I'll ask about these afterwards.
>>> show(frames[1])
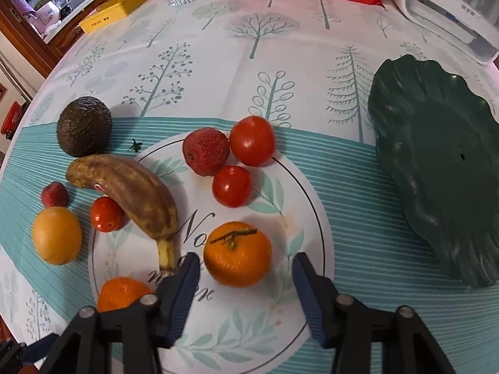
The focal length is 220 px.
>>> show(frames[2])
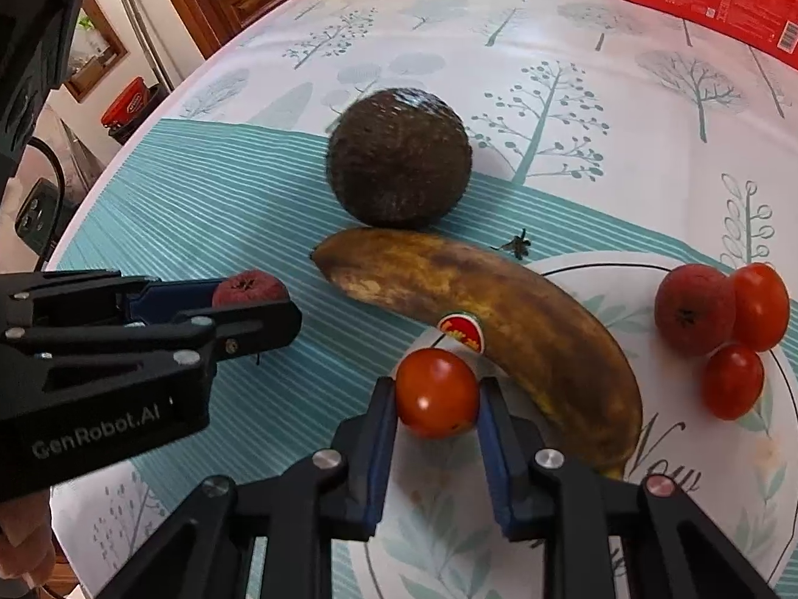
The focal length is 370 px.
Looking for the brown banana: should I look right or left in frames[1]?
Left.

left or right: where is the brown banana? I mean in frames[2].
Right.

